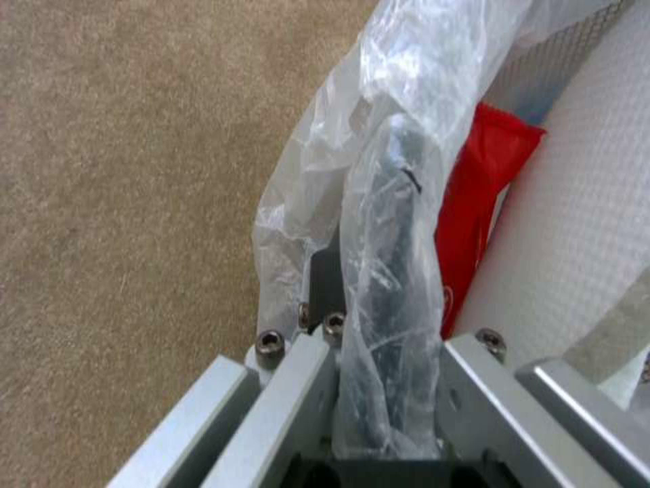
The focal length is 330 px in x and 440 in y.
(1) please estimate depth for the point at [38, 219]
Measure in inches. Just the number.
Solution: 11.0
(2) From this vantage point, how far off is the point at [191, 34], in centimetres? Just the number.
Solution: 39.0
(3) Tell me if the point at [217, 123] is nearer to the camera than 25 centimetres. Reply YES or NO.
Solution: NO
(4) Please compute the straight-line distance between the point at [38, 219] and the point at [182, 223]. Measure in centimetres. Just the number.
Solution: 11.3
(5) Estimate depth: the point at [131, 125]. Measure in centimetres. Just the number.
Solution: 33.2
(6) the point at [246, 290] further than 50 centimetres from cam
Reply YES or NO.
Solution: NO
